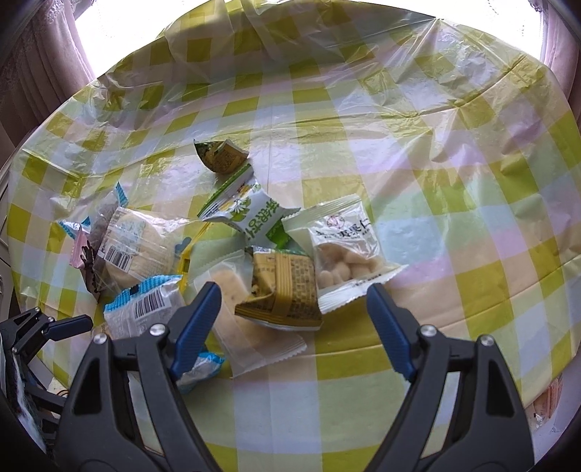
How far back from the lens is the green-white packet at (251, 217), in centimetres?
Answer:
15.5
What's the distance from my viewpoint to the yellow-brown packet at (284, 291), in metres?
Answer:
0.117
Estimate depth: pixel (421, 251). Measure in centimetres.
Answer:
15.1
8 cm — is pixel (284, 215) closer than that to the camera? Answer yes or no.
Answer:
No
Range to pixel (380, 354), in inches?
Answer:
4.8
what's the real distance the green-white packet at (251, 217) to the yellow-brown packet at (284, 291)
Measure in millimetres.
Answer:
61
